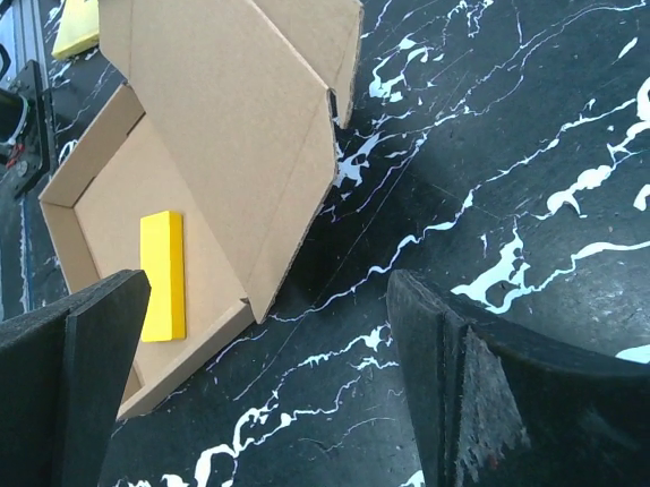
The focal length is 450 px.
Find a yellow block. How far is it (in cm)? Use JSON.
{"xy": [160, 241], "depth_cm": 31.2}
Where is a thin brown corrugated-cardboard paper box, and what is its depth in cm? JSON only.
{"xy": [233, 45], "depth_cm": 19.0}
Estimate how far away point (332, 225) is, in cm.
26.1
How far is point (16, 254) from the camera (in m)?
0.48
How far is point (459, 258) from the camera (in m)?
0.21
